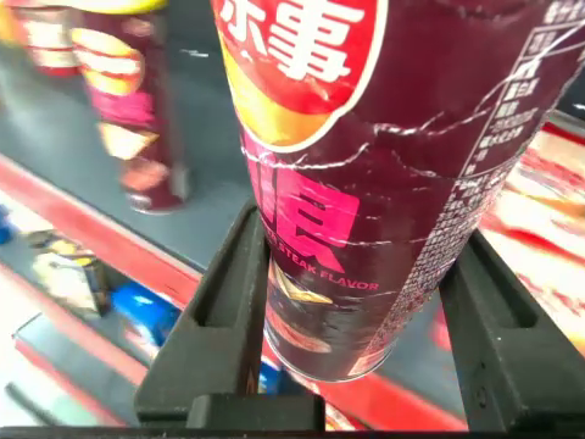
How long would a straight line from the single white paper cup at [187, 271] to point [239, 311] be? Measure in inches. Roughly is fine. The camera can't see the single white paper cup from here.
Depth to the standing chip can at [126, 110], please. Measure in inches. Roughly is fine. 13 inches.
